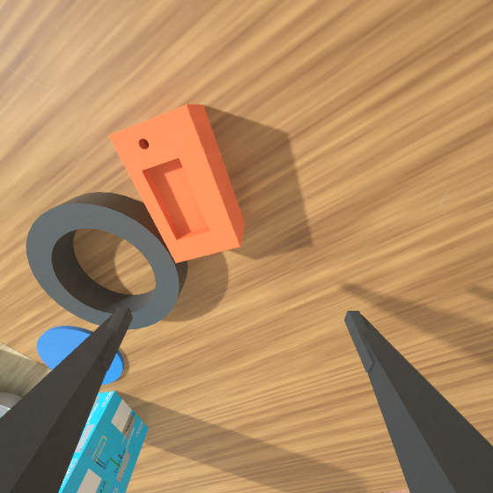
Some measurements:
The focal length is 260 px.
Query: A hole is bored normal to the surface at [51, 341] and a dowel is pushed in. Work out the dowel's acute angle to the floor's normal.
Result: 0°
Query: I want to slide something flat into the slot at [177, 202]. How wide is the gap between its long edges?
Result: 2 centimeters
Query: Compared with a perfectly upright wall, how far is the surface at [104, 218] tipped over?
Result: 90°
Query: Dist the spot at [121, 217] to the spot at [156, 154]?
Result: 6 centimeters
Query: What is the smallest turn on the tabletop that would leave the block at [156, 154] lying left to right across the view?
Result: 72°
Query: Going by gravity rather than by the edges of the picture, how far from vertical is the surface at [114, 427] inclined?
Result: 0°
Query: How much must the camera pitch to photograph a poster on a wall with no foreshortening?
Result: 61°
